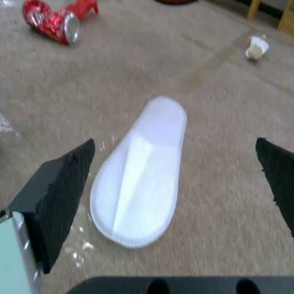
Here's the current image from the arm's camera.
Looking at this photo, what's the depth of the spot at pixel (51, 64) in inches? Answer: 18.0
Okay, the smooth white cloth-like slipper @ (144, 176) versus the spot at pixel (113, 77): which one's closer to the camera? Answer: smooth white cloth-like slipper @ (144, 176)
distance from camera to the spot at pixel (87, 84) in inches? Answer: 17.1
